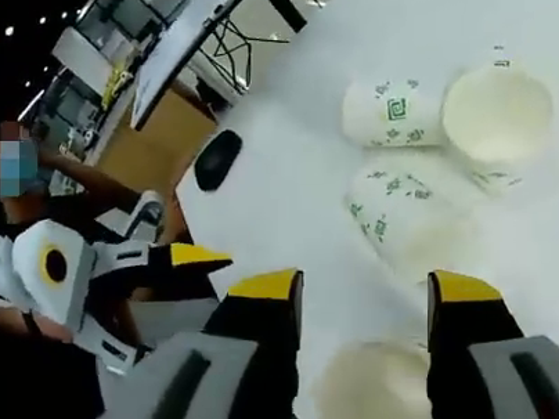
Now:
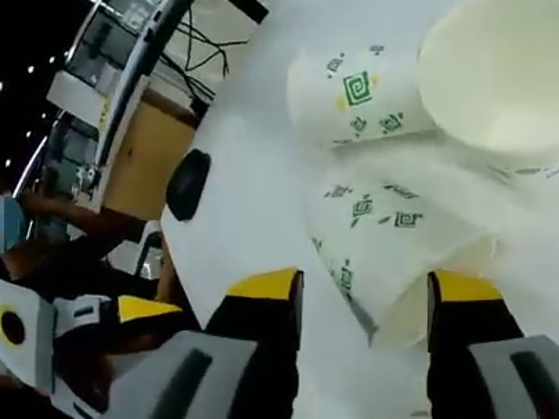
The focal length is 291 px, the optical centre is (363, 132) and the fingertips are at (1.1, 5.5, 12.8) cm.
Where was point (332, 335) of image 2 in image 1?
[349, 281]
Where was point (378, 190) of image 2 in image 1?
[404, 177]
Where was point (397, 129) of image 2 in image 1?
[418, 140]
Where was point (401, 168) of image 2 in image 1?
[416, 167]
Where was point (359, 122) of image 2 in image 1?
[393, 132]
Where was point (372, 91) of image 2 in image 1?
[407, 113]
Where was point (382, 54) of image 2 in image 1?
[417, 88]
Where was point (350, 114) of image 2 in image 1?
[388, 125]
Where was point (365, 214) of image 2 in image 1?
[396, 189]
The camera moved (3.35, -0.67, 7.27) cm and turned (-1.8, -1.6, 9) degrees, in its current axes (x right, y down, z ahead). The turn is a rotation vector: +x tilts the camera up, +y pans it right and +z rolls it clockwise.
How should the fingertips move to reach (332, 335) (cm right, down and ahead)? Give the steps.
In image 1: (349, 281)
Lens distortion: too large to triangulate
Depth ≈ 16.3 cm
Right of the camera ≈ -2.1 cm
Down from the camera ≈ 13.9 cm
Offset = (right, down, depth) - fingertips = (-2.1, 13.9, 16.3) - (1.1, 5.5, 12.8) = (-3.2, 8.4, 3.5) cm
Between the fingers? no
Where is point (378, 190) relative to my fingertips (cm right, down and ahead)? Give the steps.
In image 1: (404, 177)
Lens distortion: small
Corrected for the turn = (404, 177) rotated by (1.8, 1.6, -9) degrees = (418, 160)
Shift in x = 418 - 378 = 40 px
Pixels from centre = 418 - 363 = 55 px
Depth = (focal length * move right - pixels from centre * move ahead) / shift = (291 * 3.35 - 55 * 7.27) / 40 = (974.85 - 399.85) / 40 = 575 / 40 = 14.4 cm
Right of the camera = (x - centre x) * depth / focal length = (378 - 363) * 14.4 / 291 = 0.7 cm
Down from the camera = (y - centre y) * depth / focal length = (190 - 132) * 14.4 / 291 = 2.9 cm
Offset = (right, down, depth) - fingertips = (0.7, 2.9, 14.4) - (1.1, 5.5, 12.8) = (-0.4, -2.6, 1.6) cm
Between the fingers? no
